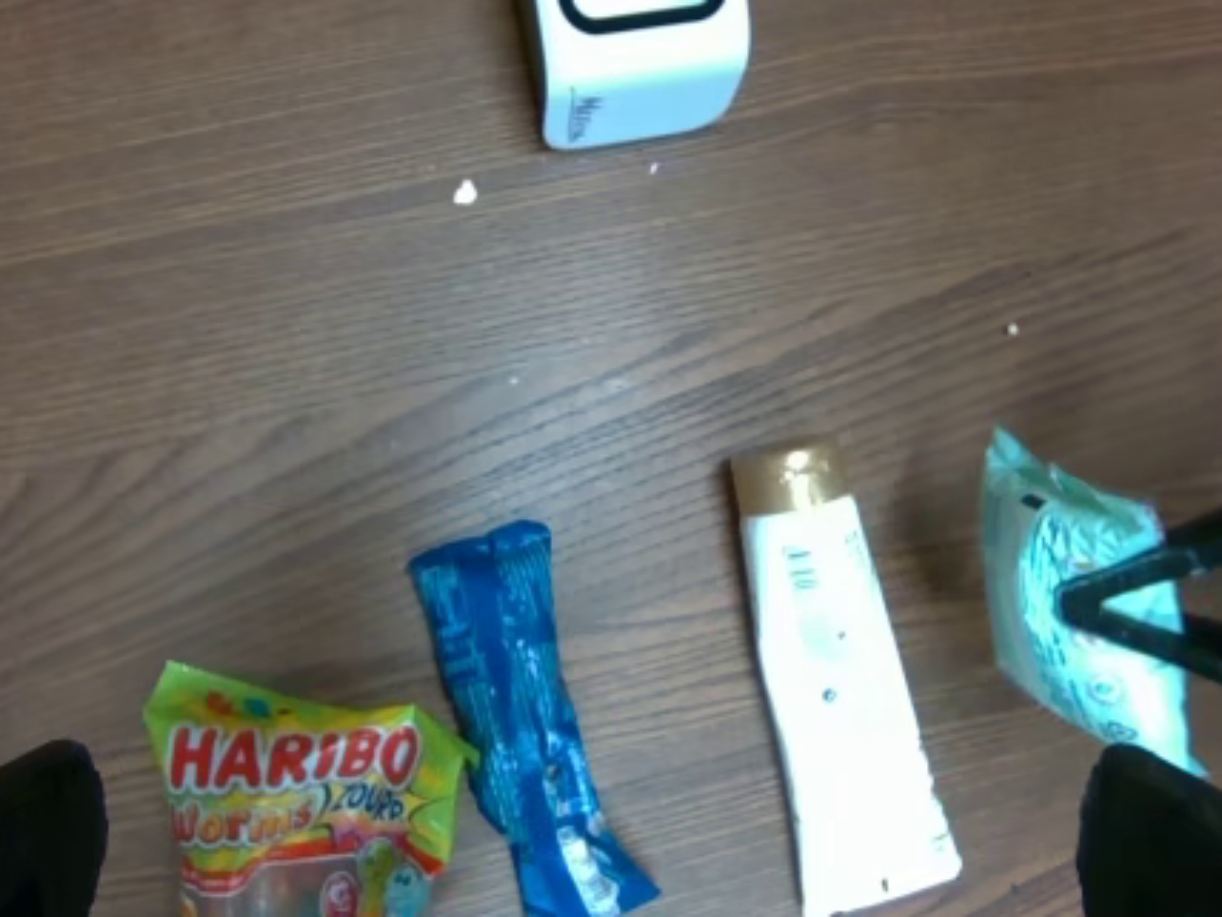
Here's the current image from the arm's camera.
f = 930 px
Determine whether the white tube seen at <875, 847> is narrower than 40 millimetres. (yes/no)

No.

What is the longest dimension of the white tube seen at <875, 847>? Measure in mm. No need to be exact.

213

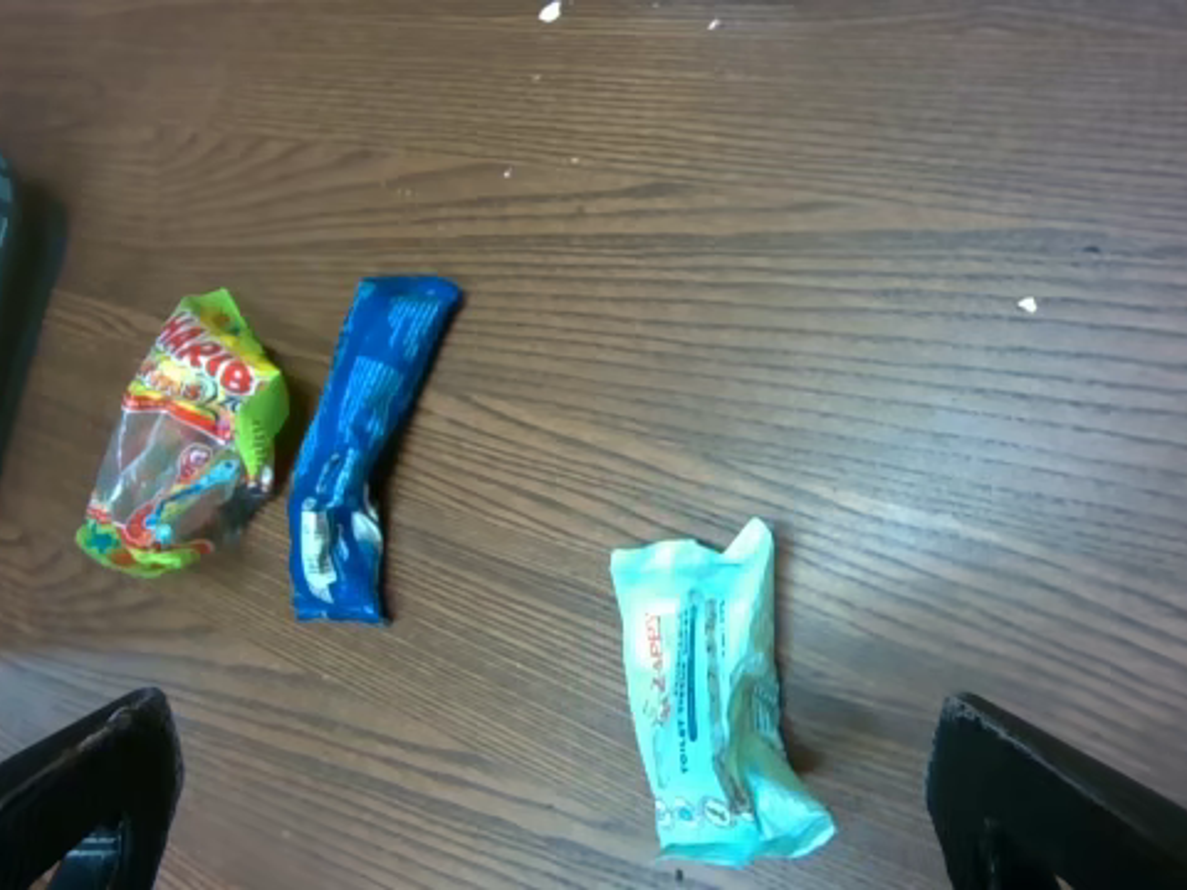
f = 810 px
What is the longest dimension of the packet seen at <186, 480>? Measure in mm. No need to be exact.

151

